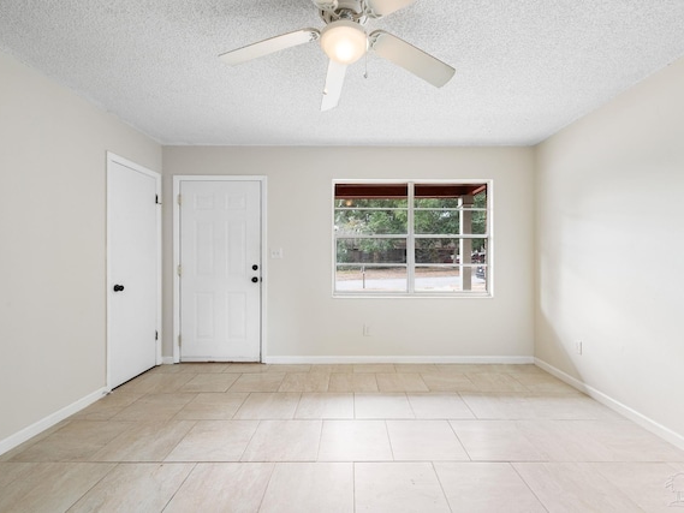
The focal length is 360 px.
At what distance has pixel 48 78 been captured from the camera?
261 centimetres

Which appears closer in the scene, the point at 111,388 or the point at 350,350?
the point at 111,388

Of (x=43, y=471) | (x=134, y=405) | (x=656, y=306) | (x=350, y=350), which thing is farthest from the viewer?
(x=350, y=350)

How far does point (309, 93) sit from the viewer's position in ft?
9.15

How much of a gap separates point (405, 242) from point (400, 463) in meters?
2.52

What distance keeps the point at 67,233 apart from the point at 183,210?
1423 millimetres

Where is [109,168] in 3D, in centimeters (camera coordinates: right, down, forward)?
(-204, -77, 324)

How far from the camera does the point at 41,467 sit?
2.12 m

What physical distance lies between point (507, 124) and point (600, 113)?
72cm

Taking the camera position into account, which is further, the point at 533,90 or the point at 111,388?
the point at 111,388

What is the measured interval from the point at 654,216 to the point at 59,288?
4263 mm

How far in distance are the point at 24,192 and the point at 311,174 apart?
2479mm

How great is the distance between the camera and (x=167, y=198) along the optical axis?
4109 mm

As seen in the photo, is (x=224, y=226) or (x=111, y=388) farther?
(x=224, y=226)

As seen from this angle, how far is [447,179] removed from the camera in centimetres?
411

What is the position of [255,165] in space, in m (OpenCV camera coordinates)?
(-0.97, -1.03, 4.13)

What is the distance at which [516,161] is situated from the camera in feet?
13.4

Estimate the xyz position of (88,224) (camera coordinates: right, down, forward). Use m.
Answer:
(-2.06, -0.26, 2.99)

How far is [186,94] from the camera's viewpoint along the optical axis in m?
2.83

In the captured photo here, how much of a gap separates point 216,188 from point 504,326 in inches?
142

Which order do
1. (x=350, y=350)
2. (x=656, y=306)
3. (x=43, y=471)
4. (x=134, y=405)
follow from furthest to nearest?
(x=350, y=350), (x=134, y=405), (x=656, y=306), (x=43, y=471)

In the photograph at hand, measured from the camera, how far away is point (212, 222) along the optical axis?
4.13 meters

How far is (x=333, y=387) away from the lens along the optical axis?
3.37 meters
